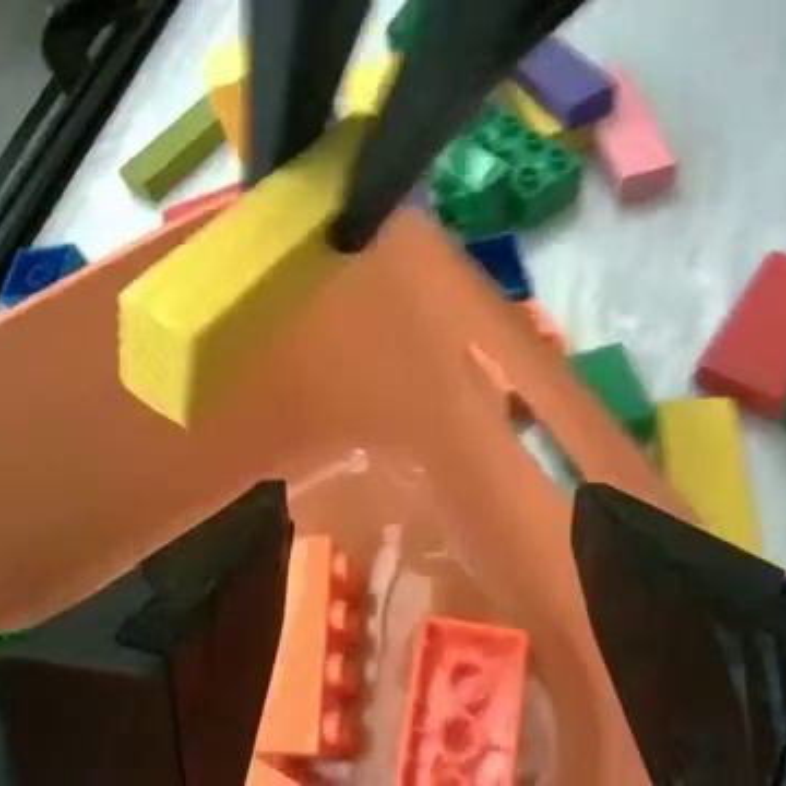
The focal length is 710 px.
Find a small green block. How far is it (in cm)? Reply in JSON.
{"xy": [601, 367], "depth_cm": 24.1}
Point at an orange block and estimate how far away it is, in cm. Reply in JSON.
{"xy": [315, 680], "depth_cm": 20.4}
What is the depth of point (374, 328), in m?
0.23
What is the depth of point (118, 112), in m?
0.43
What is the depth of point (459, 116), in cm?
11.5
